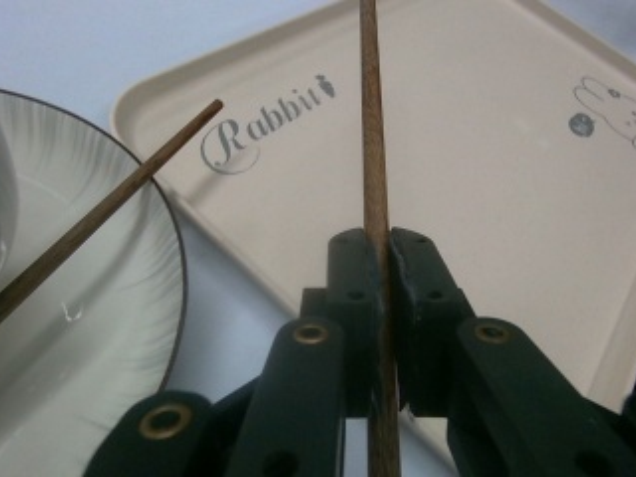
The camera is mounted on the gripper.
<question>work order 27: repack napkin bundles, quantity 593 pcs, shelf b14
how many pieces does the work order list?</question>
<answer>593 pcs</answer>
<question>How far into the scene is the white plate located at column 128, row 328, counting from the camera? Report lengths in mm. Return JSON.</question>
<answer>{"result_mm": 152}</answer>
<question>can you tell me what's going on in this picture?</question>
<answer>a dark gripper is holding a thin wooden stick over a cream tray with a rabbit design, next to a white plate with another stick resting on it.</answer>
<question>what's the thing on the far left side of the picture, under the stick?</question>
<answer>it's a round white plate with a dark rim.</answer>
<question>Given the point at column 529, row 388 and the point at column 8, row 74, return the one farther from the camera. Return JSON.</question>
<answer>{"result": "point at column 8, row 74"}</answer>
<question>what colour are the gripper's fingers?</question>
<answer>black or very dark green</answer>
